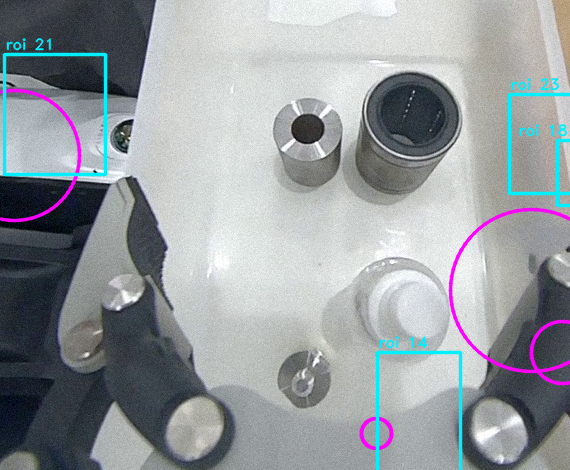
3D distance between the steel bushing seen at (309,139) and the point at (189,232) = 9.5 centimeters
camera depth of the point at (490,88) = 23.1 centimeters
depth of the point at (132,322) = 8.9 centimeters
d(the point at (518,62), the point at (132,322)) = 21.4 centimeters
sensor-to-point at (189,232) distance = 26.7 centimeters
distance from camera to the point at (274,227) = 26.4 centimeters
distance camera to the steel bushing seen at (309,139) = 22.8 centimeters
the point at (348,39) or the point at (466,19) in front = the point at (466,19)
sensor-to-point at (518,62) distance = 19.0 centimeters
